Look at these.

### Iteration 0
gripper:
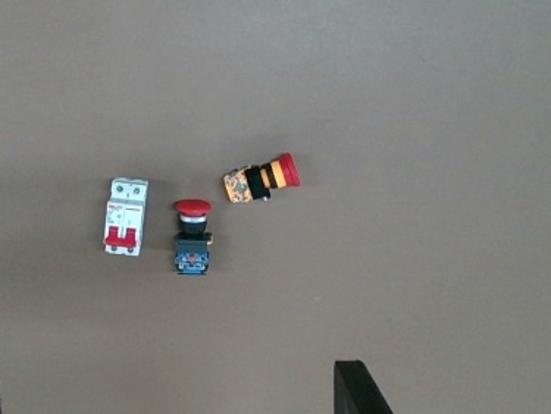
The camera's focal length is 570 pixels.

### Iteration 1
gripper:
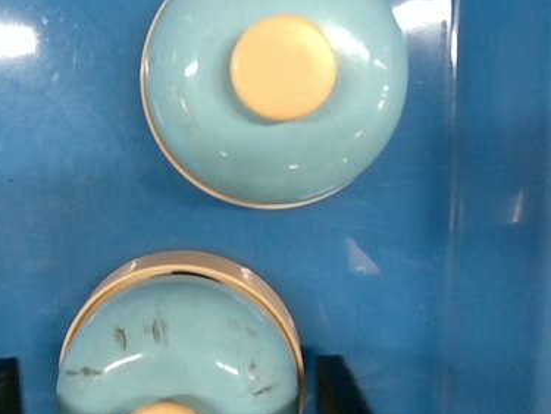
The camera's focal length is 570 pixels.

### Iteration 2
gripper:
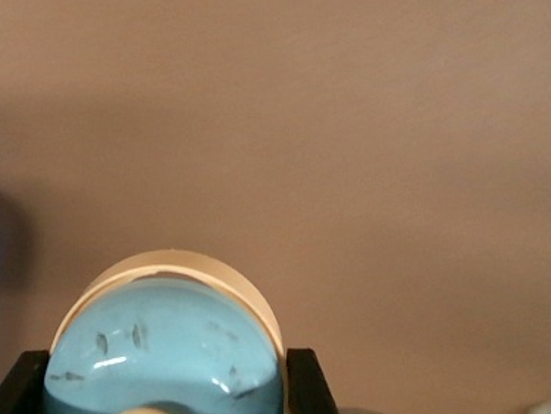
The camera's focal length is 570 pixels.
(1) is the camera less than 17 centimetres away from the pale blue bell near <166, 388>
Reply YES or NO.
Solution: YES
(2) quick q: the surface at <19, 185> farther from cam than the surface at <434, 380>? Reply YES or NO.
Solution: NO
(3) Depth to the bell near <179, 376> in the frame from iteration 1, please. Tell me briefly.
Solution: Roughly 12.0 centimetres from the viewpoint.
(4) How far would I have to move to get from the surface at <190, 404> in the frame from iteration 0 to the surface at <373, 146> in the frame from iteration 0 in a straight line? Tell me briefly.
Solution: Roughly 36.7 centimetres in a straight line.
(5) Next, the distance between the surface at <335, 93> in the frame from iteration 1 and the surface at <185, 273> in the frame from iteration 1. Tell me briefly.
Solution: Around 6.1 centimetres.
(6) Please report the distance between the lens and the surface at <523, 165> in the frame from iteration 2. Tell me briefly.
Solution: It's roughly 34.1 centimetres from the lens.
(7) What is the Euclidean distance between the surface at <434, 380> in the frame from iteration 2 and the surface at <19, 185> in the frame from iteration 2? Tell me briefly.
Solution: Around 27.2 centimetres, point to point.
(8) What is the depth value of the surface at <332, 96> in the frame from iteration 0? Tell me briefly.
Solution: 61.9 centimetres from the camera.
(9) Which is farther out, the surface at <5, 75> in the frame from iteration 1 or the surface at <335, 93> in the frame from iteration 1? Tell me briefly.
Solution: That's the surface at <5, 75> in the frame from iteration 1.
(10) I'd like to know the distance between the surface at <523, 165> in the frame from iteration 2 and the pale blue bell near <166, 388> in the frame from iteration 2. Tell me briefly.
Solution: About 28.1 centimetres apart.
